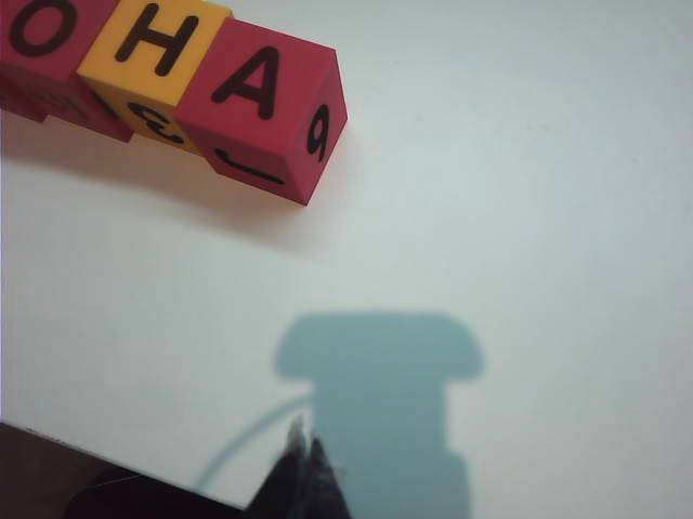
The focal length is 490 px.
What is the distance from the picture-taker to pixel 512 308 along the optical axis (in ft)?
0.705

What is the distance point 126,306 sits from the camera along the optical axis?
228mm

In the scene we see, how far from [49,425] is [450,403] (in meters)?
0.174

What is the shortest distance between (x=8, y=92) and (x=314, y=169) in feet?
0.504

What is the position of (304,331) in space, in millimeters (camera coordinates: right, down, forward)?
(-21, 33, 219)

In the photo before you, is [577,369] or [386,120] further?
[386,120]

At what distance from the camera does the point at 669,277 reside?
0.214 m

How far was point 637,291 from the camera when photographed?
0.213 meters

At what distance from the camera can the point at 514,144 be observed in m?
0.236

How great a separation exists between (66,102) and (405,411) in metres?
0.206

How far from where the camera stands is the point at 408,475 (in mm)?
200

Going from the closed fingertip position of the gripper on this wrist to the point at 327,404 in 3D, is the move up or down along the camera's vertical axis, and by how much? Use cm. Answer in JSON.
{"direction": "down", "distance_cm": 2.5}

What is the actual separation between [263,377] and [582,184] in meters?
0.169

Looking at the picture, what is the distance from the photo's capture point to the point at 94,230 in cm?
23.9

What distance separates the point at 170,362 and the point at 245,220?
7.3cm

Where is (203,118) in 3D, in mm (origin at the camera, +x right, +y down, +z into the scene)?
(-58, -55, 193)

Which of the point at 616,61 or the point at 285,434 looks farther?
the point at 616,61

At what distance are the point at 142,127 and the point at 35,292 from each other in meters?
0.093

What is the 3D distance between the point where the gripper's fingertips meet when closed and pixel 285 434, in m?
0.120

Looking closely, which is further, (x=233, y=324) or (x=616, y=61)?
(x=616, y=61)

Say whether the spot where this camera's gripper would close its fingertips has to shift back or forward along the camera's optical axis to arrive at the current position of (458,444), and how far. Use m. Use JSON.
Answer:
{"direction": "forward", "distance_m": 0.106}

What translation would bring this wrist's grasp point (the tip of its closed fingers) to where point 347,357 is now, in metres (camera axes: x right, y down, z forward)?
(0.006, 0.006, 0.119)

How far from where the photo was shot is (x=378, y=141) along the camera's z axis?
0.241m

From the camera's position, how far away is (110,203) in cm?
24.3

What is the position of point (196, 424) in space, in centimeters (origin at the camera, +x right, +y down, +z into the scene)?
(-6.7, 7.1, 21.1)
